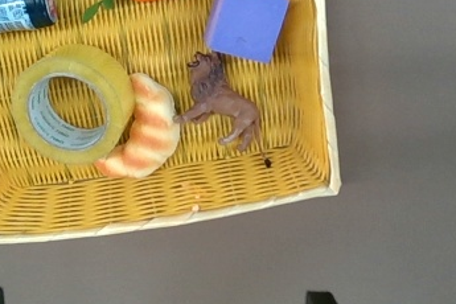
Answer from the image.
> If the tape and the purple block at (247, 15) were swept leftward together in the camera's view, which of the tape or the purple block at (247, 15) would be at the back, liable to be bumped from behind?
The purple block
> As a diptych made by cutting this image in two, which panel omits the tape, right or left?
Right
